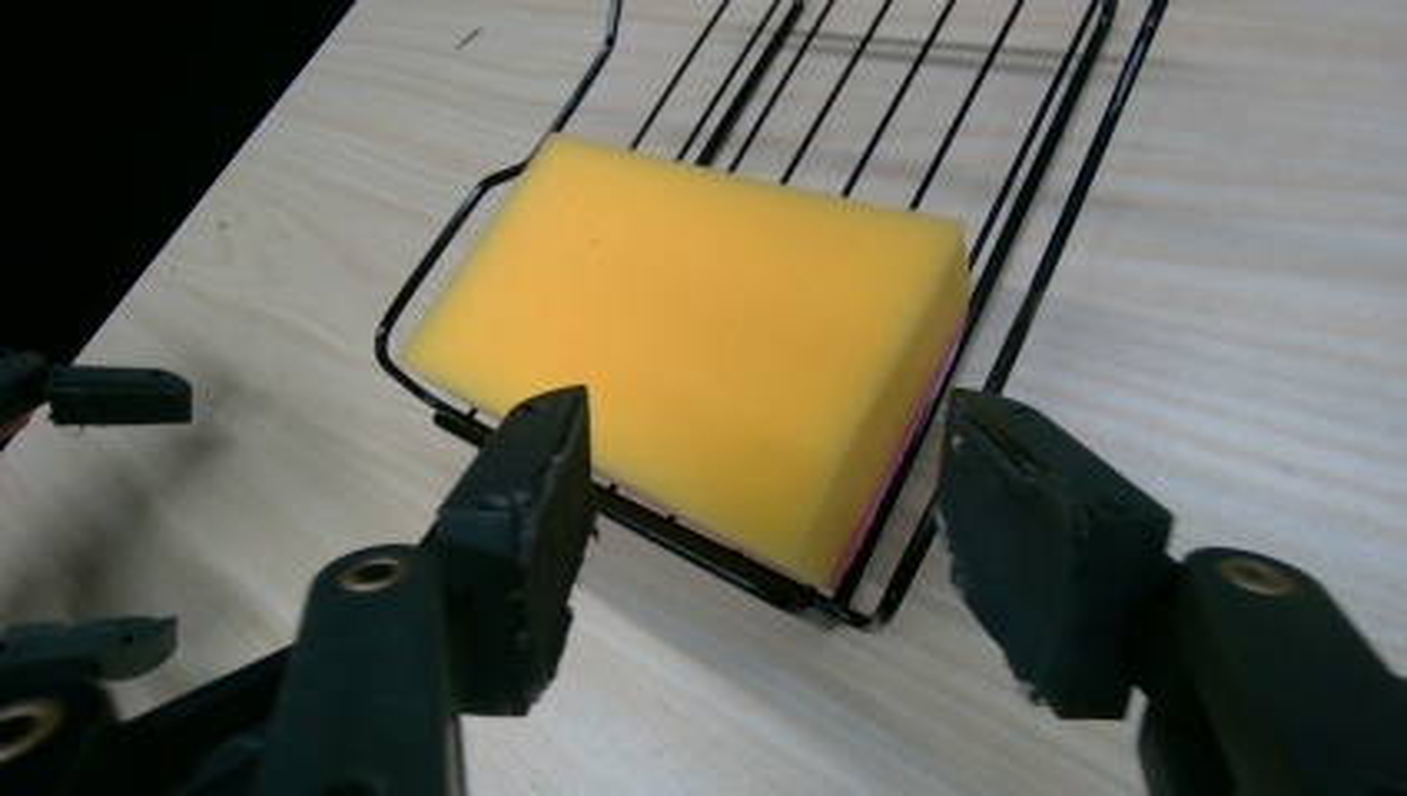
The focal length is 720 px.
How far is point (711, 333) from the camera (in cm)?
14.1
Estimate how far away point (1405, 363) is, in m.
0.15
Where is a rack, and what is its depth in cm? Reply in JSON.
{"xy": [924, 67], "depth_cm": 23.0}
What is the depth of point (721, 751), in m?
0.17
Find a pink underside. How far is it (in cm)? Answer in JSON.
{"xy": [944, 363], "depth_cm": 14.4}
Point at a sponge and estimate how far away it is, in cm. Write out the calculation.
Location: (744, 306)
Opposite edges: (613, 479), (766, 184)
Apparent size = √((766 − 613)² + (479 − 184)²) = 332 px
Actual size ≈ 6.7 cm
Distance from the camera = focal length × actual size ÷ apparent size = 720 × 6.7 ÷ 332 = 14.5 cm
